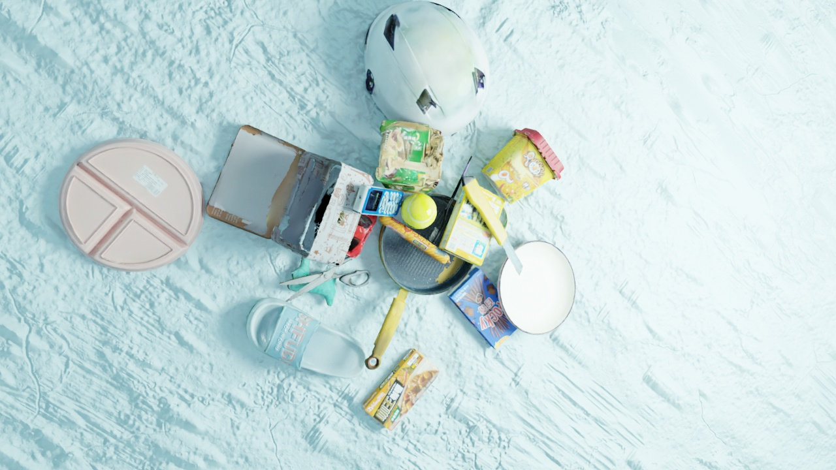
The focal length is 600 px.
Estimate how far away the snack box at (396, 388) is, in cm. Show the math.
Edges: (427, 358), (374, 418)
Real span ≈ 15.8 cm
Span in pixels = √((427 - 374)² + (418 - 358)²) = 80 px
Depth = focal length · real span / span in pixels = 600 · 15.8 / 80 = 118.5 cm
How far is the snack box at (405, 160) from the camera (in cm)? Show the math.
Edges: (410, 122), (410, 191)
Real span ≈ 12.6 cm
Span in pixels = 191 - 122 = 69 px
Depth = focal length · real span / span in pixels = 600 · 12.6 / 69 = 109.6 cm
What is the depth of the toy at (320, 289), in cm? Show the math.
Edges: (291, 272), (335, 291)
Real span ≈ 8.9 cm
Span in pixels = √((335 - 291)² + (291 - 272)²) = 48 px
Depth = focal length · real span / span in pixels = 600 · 8.9 / 48 = 111.2 cm
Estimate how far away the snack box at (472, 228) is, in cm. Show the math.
Edges: (486, 189), (459, 258)
Real span ≈ 14.1 cm
Span in pixels = √((486 - 459)² + (258 - 189)²) = 74 px
Depth = focal length · real span / span in pixels = 600 · 14.1 / 74 = 114.3 cm
